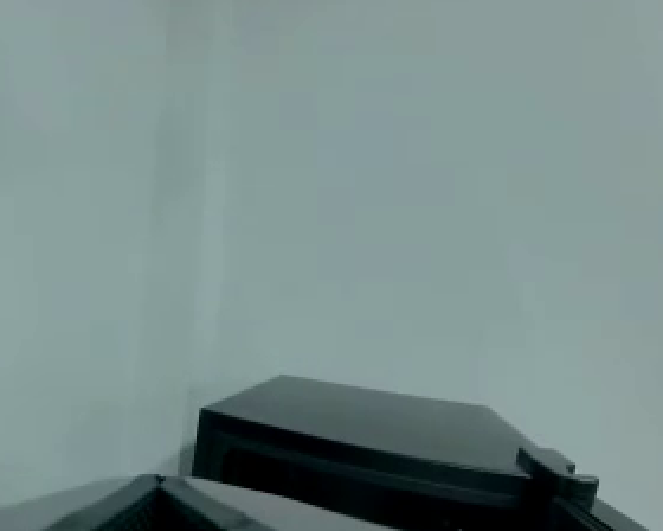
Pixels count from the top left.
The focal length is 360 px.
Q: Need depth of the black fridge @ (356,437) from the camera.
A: 359 millimeters
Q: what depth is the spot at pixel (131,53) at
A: 676 millimeters
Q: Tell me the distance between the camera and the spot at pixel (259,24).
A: 821 millimeters
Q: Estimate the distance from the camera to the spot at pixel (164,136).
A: 755 millimeters
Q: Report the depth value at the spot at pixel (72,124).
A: 517 millimeters
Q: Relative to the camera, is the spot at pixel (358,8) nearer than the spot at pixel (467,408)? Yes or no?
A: No
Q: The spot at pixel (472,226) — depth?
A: 700 millimeters
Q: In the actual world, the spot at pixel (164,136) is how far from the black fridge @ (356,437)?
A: 743 millimeters
